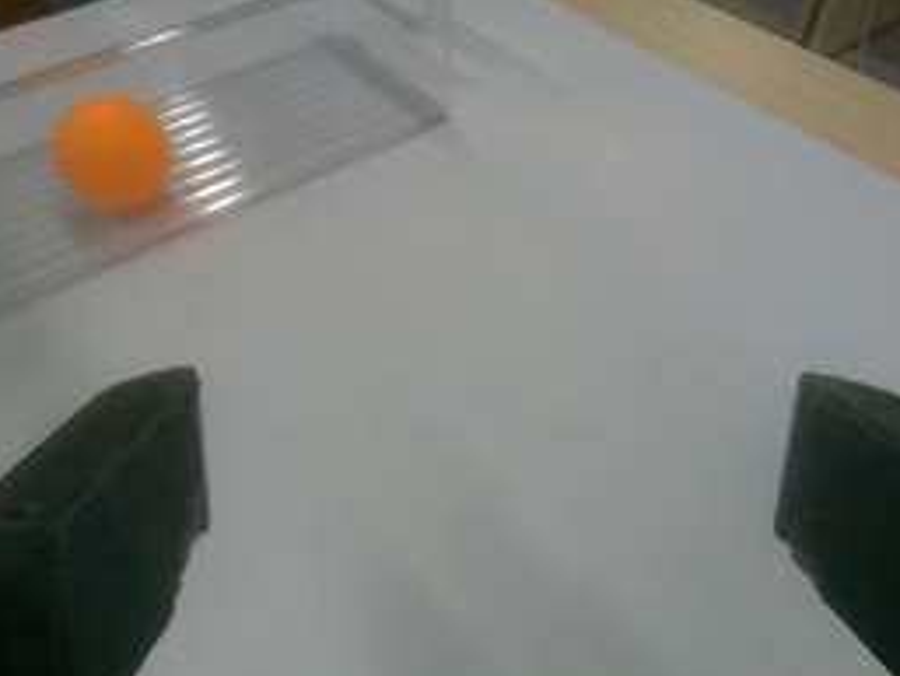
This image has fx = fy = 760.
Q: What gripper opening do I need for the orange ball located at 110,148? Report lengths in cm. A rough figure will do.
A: 4 cm.
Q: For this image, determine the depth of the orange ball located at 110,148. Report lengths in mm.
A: 247 mm.
